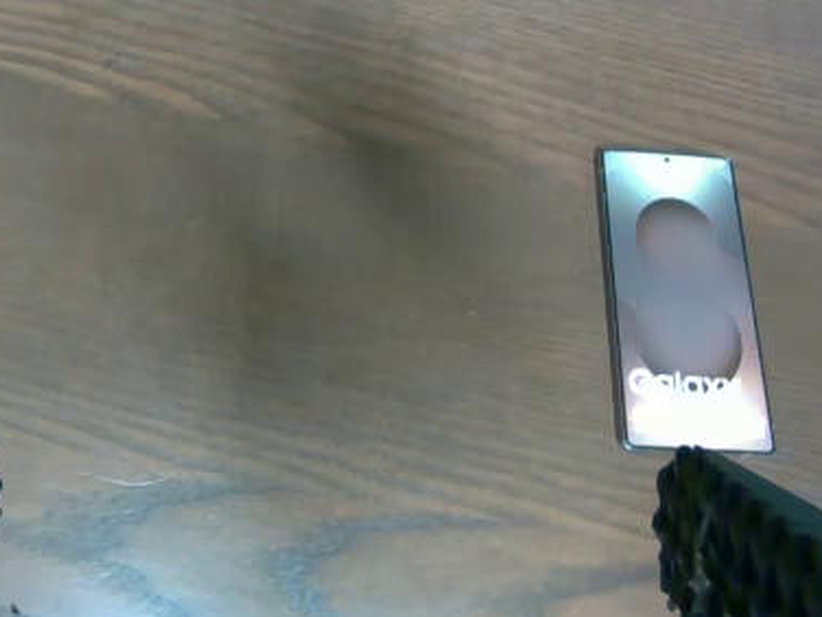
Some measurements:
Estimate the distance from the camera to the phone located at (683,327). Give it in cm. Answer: About 37.4 cm from the camera.
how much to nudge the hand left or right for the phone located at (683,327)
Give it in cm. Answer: Looks like 18.9 cm to the right.
